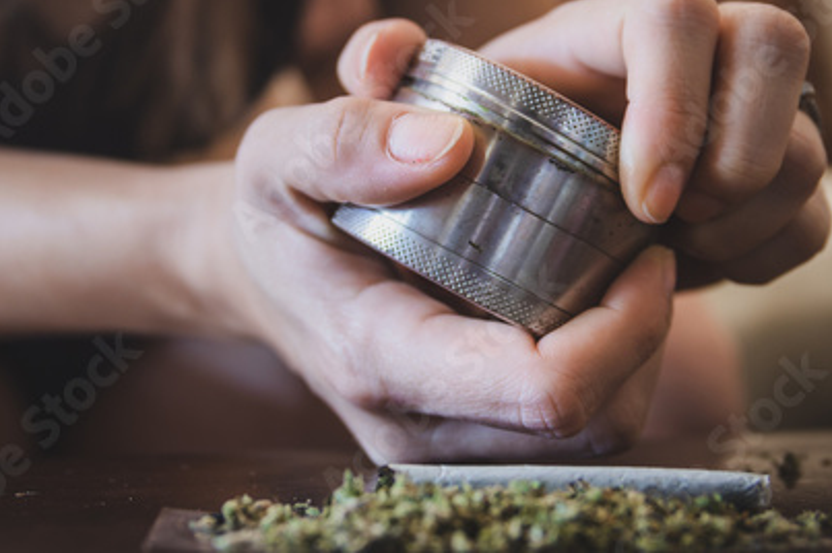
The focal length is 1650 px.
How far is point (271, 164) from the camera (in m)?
0.43
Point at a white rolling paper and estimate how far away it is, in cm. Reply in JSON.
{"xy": [599, 477], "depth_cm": 40.6}
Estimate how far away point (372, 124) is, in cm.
40.3
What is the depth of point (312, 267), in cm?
44.2
